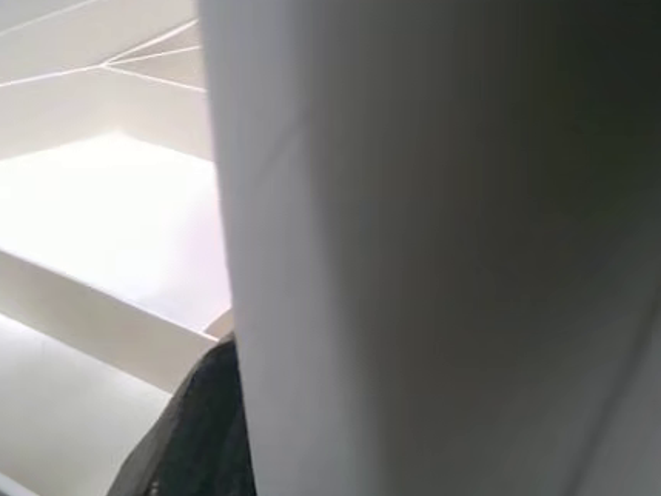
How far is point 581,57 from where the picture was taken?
1.62 inches

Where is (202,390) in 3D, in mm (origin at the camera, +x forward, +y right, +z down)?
(67, -14, 15)

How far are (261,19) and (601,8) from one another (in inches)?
0.96

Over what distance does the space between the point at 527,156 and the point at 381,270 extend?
0.048 ft

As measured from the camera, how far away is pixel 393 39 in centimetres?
4.5

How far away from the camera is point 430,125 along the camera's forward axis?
0.05 m

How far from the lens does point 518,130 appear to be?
4.4 centimetres

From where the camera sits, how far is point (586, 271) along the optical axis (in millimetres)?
48

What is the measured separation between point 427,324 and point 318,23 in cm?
2.5

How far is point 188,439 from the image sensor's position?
2.45 inches

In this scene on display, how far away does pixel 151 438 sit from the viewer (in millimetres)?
66

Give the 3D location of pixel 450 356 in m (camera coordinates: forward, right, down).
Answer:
(0.053, 0.010, 0.009)

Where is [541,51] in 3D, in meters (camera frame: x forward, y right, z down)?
(0.042, 0.014, -0.013)

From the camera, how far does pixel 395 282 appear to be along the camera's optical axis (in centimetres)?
5.1

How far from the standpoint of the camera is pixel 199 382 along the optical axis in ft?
0.23

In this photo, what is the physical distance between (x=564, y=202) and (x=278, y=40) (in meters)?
0.03
